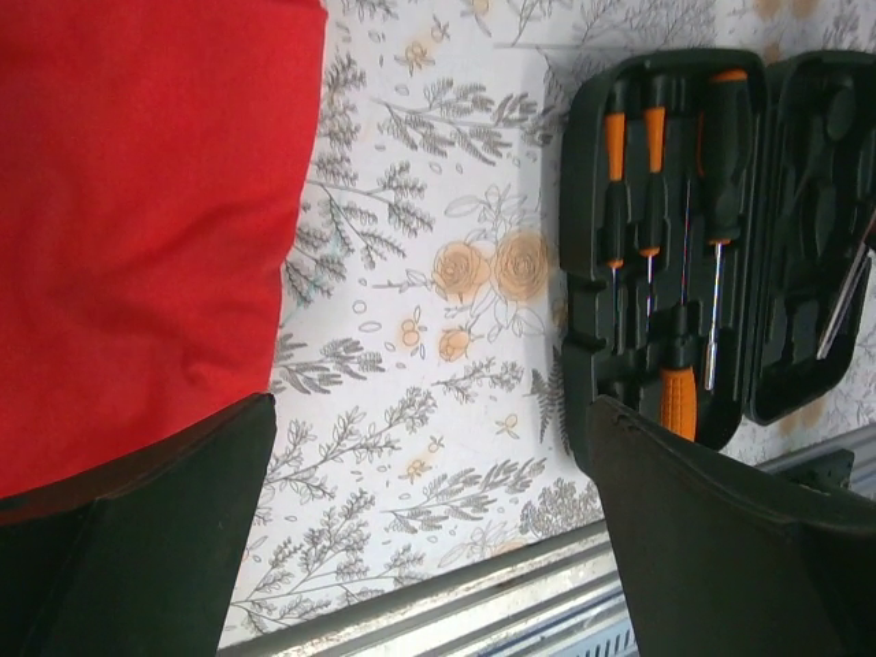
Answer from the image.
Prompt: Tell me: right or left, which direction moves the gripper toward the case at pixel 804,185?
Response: right

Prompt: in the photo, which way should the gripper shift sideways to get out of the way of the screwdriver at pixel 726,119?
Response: left

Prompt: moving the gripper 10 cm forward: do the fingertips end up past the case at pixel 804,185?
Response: no

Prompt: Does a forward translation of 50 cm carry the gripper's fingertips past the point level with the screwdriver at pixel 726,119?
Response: yes

